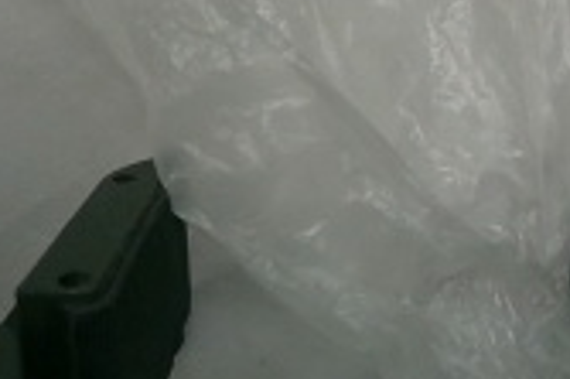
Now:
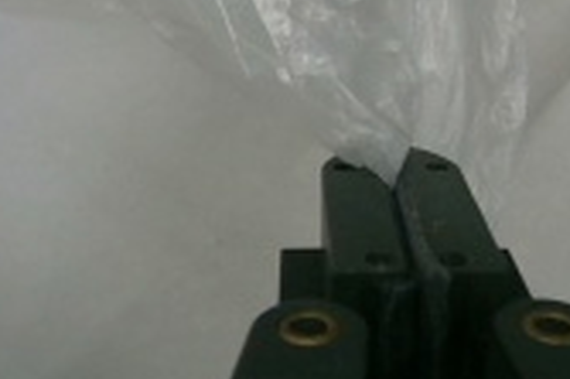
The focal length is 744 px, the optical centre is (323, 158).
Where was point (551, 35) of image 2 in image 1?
out of view
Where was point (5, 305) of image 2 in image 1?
out of view
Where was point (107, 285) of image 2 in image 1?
out of view
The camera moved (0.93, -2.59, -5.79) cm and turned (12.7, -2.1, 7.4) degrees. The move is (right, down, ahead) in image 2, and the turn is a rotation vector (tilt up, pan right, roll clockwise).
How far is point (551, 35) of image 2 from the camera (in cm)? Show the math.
Same point in image 1: out of view, so can't triangulate
Depth ≈ 20.8 cm
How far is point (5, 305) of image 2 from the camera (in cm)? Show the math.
Same point in image 1: out of view, so can't triangulate
Depth ≈ 18.3 cm
